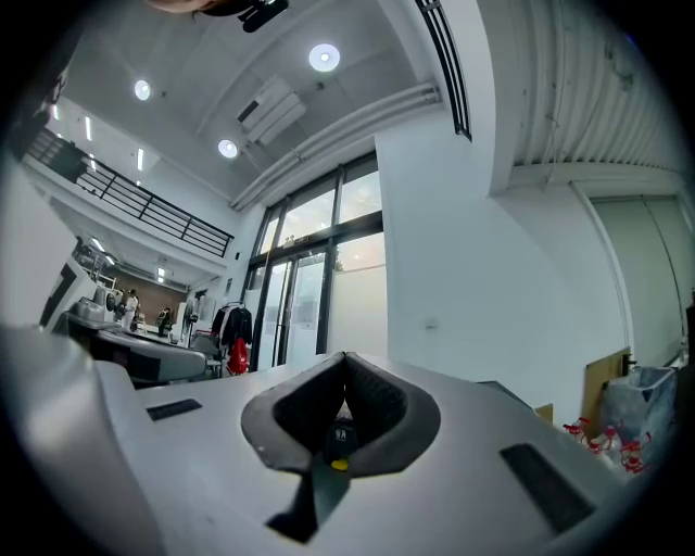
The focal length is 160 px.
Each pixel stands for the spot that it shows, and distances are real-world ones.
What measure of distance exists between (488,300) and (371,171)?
2827 mm

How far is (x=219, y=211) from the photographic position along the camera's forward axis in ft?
13.53

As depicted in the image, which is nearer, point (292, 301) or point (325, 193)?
point (292, 301)

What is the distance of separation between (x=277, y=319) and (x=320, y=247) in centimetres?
143.2

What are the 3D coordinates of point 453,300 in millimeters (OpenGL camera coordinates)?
(884, -232, -1203)

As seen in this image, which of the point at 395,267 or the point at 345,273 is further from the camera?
the point at 345,273

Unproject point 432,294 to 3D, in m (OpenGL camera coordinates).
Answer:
(0.743, -0.195, -1.306)

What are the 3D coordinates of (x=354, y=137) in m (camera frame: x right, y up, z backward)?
(0.175, 2.790, -2.831)

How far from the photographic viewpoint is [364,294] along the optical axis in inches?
79.45

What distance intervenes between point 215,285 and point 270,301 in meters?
2.78

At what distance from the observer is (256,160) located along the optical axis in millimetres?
3649

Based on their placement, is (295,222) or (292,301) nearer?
(292,301)

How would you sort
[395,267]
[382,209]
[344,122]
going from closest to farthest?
[395,267] → [382,209] → [344,122]

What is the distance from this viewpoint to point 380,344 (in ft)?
5.56

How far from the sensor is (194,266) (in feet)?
11.33

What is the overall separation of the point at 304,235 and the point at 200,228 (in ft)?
11.05

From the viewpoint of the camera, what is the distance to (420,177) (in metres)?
1.75

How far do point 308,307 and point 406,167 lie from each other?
2.41 metres

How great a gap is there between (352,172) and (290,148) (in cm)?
200.2

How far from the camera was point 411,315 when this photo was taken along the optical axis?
1346mm

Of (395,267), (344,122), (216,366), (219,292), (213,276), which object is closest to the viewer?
(395,267)

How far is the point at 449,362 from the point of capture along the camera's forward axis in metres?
1.06

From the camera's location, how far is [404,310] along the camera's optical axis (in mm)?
1390
